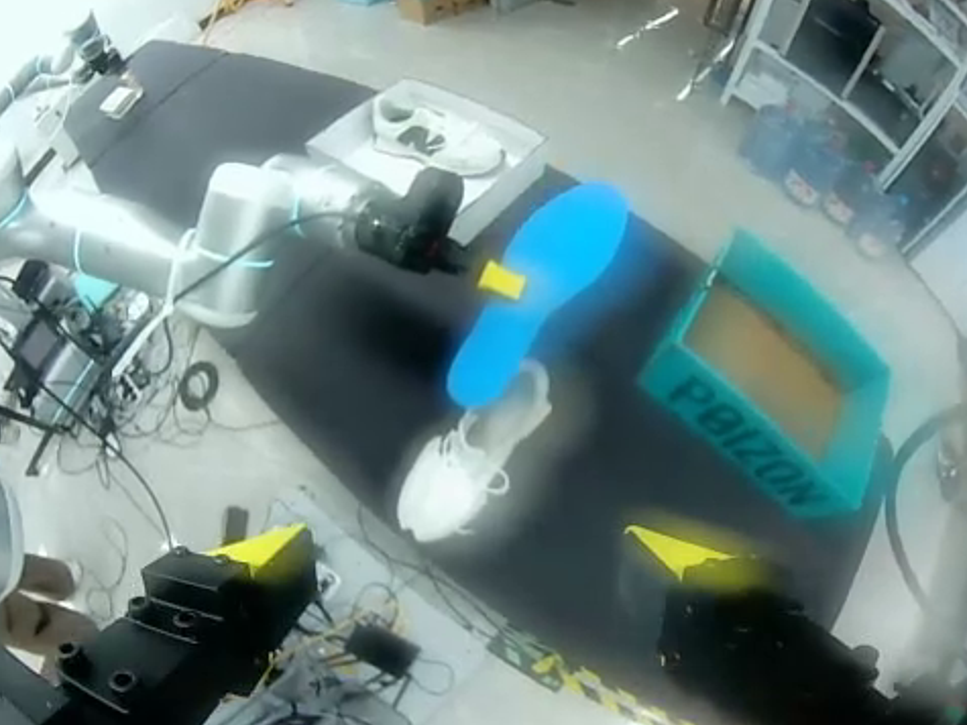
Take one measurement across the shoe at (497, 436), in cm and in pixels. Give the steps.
Actual size ≈ 27.2 cm
Endpoints: (405, 529), (549, 385)
Apparent size = √((549 - 405)² + (529 - 385)²) = 204 px
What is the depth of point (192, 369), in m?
1.49
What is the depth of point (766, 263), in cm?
58.3
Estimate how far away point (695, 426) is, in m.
0.61
